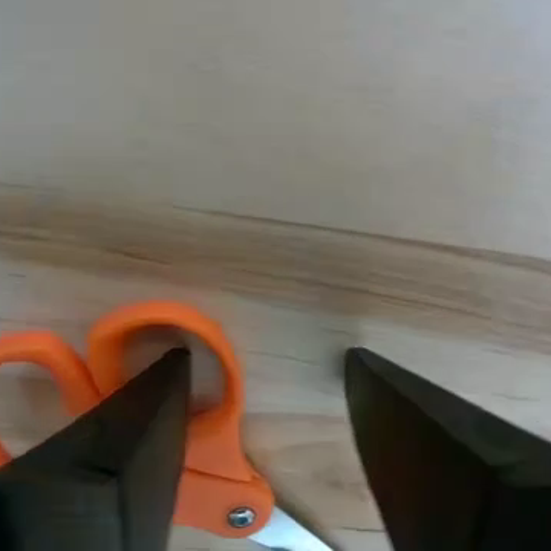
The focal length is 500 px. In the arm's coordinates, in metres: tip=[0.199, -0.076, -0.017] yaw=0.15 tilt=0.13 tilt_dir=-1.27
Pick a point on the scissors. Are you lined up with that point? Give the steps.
Scissors: at (224, 505)
Spot straight below the gripper: (271, 362)
Error right in the image ≈ -0.011 m
Error up in the image ≈ -0.037 m
Image right, in the arm's axes = (cos(yaw), sin(yaw)) = (cos(0.15), sin(0.15)) = (0.989, 0.149)
Image up, in the arm's axes = (-sin(yaw), cos(yaw)) = (-0.149, 0.989)
Move = error right × image right + error up × image up = -0.011 × (0.989, 0.149) + (-0.037) × (-0.149, 0.989) = (-0.005, -0.038) m
Goal = tip + move = (0.199, -0.076) + (-0.005, -0.038) = (0.194, -0.114) m
Distance to move = √((-0.005)² + (-0.038)²) = 0.038 m
Lined up (within 0.02 m)? 0.038 ≥ 0.02, so no
